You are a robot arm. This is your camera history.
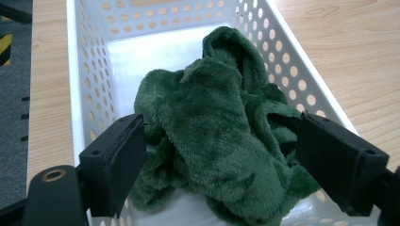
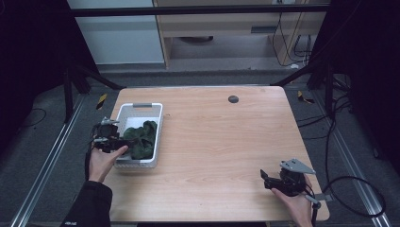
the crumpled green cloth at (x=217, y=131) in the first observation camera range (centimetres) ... 11.6
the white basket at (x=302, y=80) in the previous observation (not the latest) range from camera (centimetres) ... 16.4
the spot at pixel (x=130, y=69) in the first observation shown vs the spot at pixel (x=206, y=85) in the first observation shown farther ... spot at pixel (x=130, y=69) in the first observation shown
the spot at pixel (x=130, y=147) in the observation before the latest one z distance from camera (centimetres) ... 8.0
